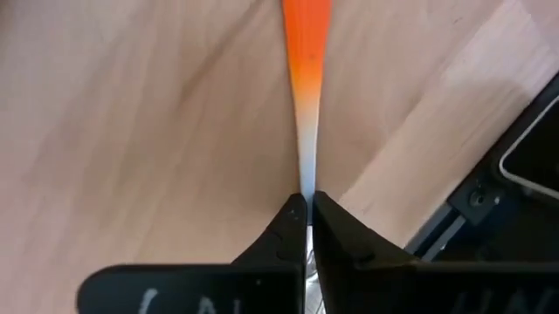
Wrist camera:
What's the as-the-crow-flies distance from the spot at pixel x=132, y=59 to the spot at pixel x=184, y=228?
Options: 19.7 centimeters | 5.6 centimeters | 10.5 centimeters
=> 5.6 centimeters
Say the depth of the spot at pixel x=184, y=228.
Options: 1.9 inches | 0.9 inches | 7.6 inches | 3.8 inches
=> 3.8 inches
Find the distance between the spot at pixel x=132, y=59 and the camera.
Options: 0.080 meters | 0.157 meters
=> 0.080 meters
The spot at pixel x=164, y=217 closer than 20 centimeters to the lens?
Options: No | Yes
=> Yes
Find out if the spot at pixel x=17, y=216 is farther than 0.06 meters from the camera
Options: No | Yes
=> Yes
